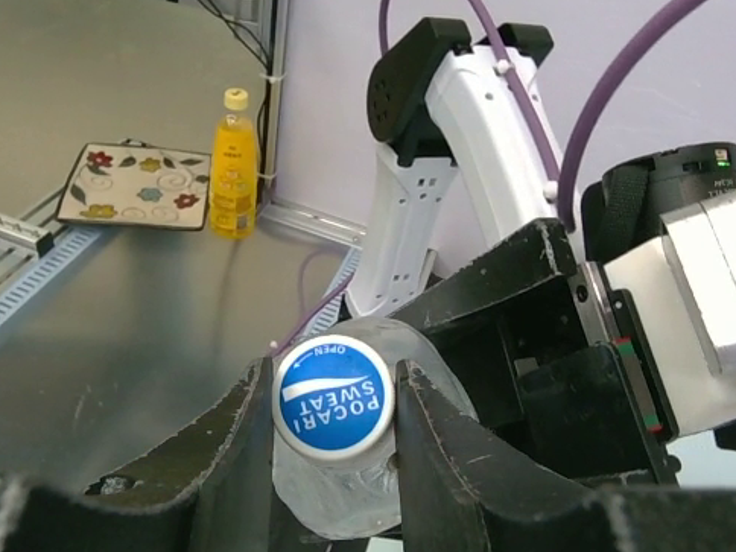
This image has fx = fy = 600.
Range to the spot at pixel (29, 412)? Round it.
approx. 25in
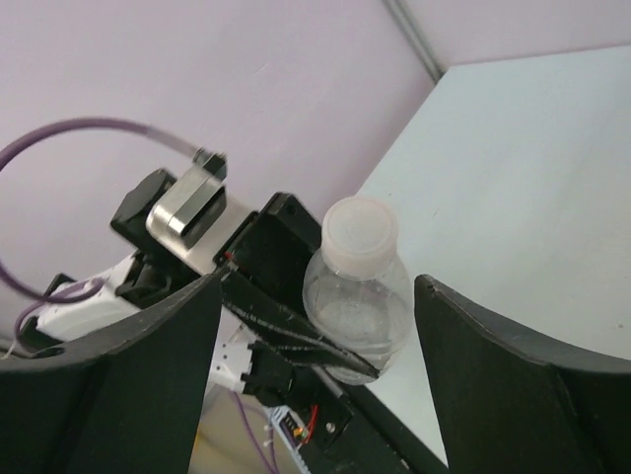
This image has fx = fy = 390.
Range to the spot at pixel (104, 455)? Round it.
approx. 3in
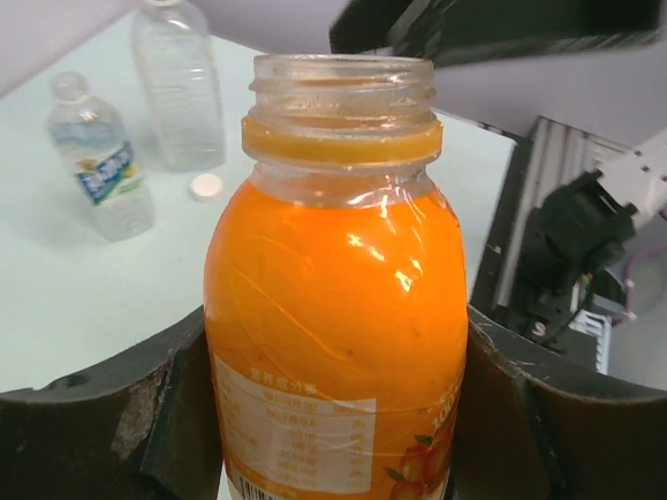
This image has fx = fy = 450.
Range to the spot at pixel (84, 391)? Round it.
approx. 3in
